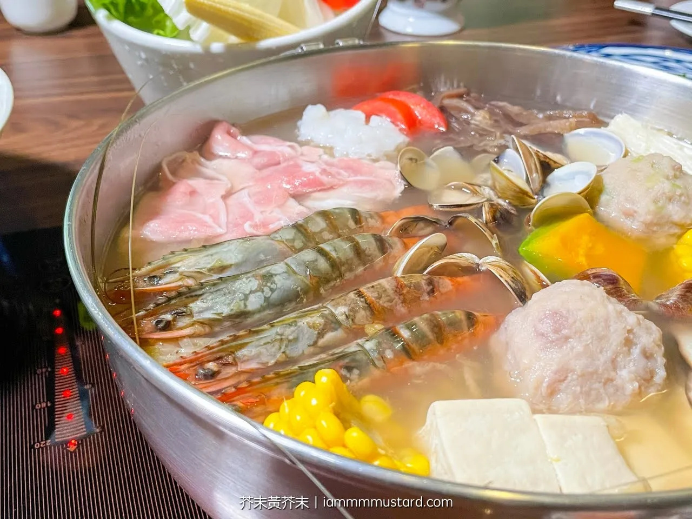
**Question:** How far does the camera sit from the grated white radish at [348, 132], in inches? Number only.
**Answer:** 14.4

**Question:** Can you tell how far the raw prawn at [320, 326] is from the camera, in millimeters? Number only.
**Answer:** 264

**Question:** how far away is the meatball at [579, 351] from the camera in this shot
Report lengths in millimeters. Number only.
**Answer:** 248

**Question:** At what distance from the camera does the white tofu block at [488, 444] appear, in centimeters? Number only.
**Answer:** 21.9

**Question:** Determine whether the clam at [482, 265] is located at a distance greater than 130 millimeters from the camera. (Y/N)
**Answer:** Y

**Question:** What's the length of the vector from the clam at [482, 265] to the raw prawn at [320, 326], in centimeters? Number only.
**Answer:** 6.9

